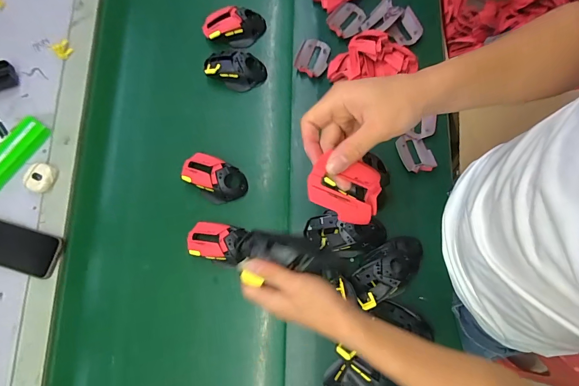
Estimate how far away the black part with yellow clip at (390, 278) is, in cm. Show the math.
Edge pixels: (355, 297), (420, 242)
Physical size ~ 14.2 cm
Size in the image = sqrt((420 - 355)**2 + (297 - 242)**2) = 85 px
Focal length ~ 350 px
Depth = focal length * physical size / size in the image = 350 * 14.2 / 85 = 58.5 cm
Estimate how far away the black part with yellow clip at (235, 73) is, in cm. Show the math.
Edge pixels: (210, 56), (263, 83)
Physical size ~ 11.6 cm
Size in the image = sqrt((263 - 210)**2 + (83 - 56)**2) = 59 px
Depth = focal length * physical size / size in the image = 350 * 11.6 / 59 = 68.8 cm
